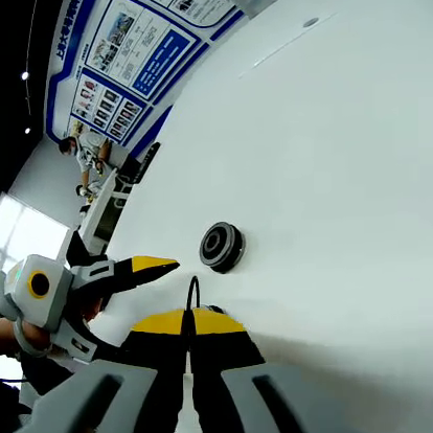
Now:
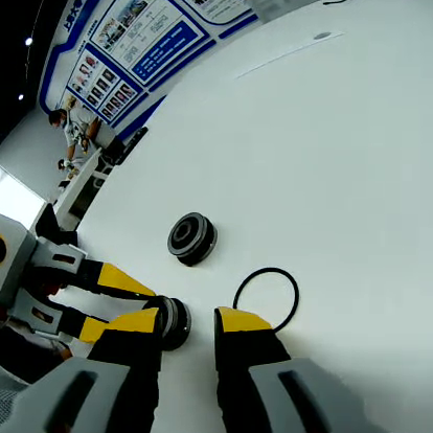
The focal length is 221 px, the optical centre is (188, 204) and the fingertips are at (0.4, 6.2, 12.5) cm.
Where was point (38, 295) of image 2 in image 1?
[77, 327]
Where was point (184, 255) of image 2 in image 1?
[217, 264]
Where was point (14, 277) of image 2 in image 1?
[58, 305]
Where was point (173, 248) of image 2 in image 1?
[205, 258]
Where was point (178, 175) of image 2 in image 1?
[199, 185]
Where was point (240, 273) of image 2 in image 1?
[272, 277]
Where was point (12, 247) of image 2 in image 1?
[53, 280]
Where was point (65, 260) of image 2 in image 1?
[101, 271]
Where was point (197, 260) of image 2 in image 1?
[229, 267]
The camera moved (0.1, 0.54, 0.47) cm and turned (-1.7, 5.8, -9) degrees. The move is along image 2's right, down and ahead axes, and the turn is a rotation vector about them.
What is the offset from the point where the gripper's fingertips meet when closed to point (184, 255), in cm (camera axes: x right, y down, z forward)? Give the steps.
Same point in image 1: (217, 264)
Lens distortion: small
With the camera's turn undone = (217, 264) rotated by (1.7, -5.8, 9) degrees = (185, 259)
Shift in y = 259 − 255 = 4 px, too small to triangulate
Depth ≈ 17.3 cm
Right of the camera = (x − centre x) × depth / focal length = (184 − 188) × 17.3 / 221 = -0.3 cm
Down from the camera = (y − centre y) × depth / focal length = (255 − 204) × 17.3 / 221 = 4.0 cm
Offset = (right, down, depth) − fingertips = (-0.3, 4.0, 17.3) − (0.4, 6.2, 12.5) = (-0.7, -2.2, 4.8) cm
Between the fingers? no
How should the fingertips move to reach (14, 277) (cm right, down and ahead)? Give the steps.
Same point in image 1: (58, 305)
Lens distortion: too large to triangulate
Depth ≈ 13.9 cm
Right of the camera ≈ -15.0 cm
Down from the camera ≈ 6.3 cm
Offset = (right, down, depth) − fingertips = (-15.0, 6.3, 13.9) − (0.4, 6.2, 12.5) = (-15.4, 0.1, 1.4) cm
Between the fingers? no
